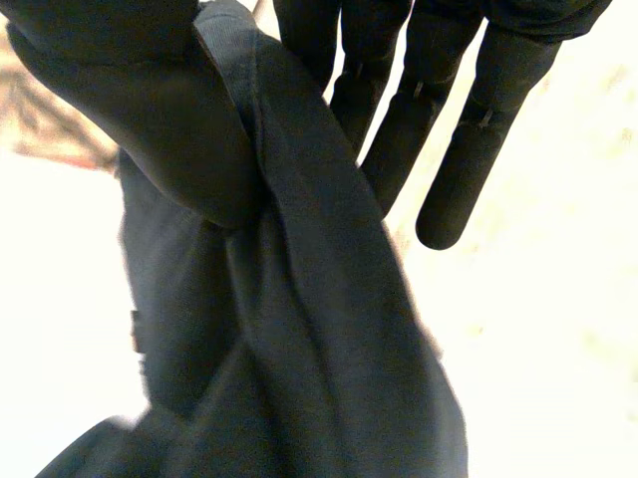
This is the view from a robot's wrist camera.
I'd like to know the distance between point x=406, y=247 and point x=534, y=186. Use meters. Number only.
0.217
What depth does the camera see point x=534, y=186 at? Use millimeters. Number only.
569
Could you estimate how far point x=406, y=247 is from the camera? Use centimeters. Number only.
67.9
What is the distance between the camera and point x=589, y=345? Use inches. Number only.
20.6
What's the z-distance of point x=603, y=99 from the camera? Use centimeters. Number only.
52.8
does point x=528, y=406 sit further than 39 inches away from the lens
no
